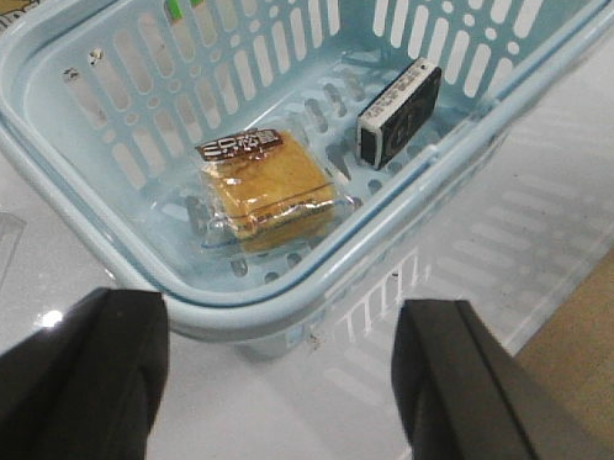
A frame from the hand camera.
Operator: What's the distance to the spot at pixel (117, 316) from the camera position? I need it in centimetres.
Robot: Approximately 10.4 centimetres.
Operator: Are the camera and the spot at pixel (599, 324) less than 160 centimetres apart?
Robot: Yes.
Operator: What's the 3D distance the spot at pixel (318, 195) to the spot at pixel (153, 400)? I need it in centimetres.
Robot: Approximately 31.4 centimetres.
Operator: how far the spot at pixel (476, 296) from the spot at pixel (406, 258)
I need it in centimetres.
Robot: Approximately 5.5 centimetres.
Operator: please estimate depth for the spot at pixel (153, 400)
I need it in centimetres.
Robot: Approximately 10.7 centimetres.
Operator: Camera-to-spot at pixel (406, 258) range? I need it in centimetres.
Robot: Approximately 44.9 centimetres.
